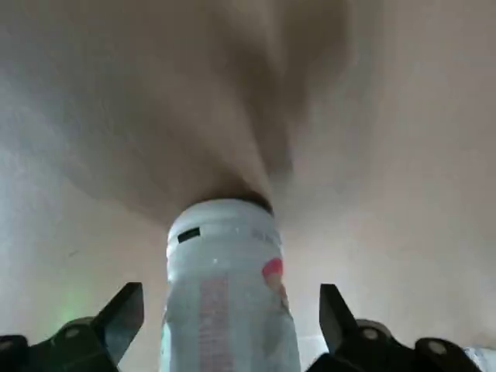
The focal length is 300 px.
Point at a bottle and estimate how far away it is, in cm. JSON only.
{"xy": [228, 294], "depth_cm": 12.6}
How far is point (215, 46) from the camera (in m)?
0.097
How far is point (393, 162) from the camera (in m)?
0.149
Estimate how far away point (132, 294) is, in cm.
12.6
